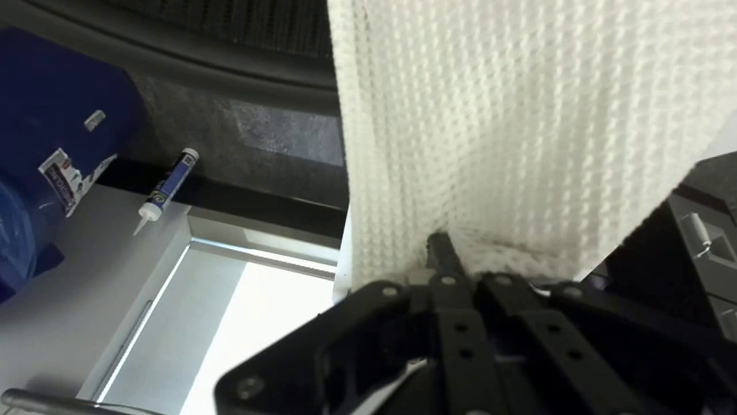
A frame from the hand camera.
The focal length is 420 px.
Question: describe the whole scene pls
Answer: A black robot gripper in the foreground is pinching a cream cloth with a waffle texture, which fills much of the upper right. On the left there's a dark blue container with a torn label and a blue and white tube with a pointed nozzle. Below them are a pale, brightly lit panel and a metal bar, and a black ribbed surface runs along the top.

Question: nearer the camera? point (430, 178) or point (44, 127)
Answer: Point (430, 178).

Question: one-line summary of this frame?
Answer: A black gripper holds a cream waffle-textured cloth, with a blue container and a nozzle-tipped tube off to the left.

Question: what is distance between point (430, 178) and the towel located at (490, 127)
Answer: 27 millimeters.

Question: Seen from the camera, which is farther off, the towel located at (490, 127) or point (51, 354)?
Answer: Point (51, 354).

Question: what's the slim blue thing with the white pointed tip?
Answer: a tube with a nozzle, like caulk or glue

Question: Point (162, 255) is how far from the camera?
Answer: 1368 millimeters.

